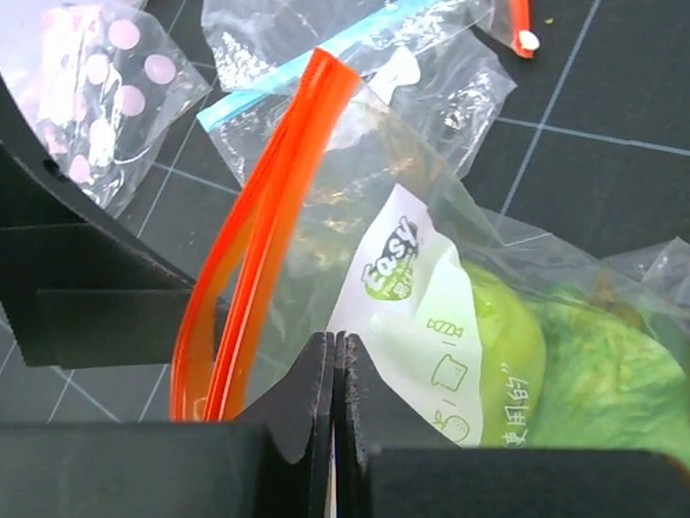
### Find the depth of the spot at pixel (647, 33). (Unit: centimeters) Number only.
34

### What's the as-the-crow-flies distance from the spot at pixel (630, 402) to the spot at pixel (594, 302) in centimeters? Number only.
6

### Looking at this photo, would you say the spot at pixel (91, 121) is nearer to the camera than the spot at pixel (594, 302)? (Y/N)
N

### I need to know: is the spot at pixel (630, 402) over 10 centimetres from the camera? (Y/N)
Y

